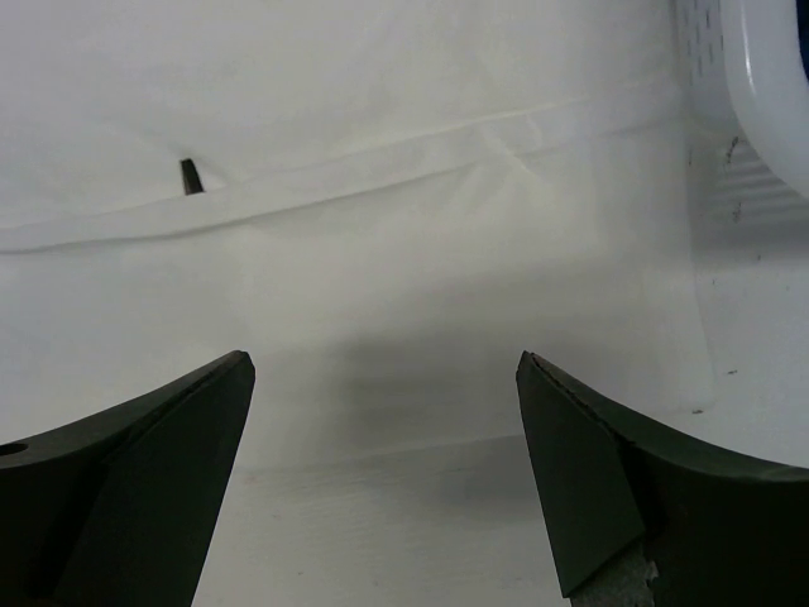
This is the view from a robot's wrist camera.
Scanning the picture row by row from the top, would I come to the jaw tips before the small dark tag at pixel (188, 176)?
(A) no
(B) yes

A

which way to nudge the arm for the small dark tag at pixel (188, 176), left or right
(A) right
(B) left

B

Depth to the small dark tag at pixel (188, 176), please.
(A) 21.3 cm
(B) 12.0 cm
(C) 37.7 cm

A

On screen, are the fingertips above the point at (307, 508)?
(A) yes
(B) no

A

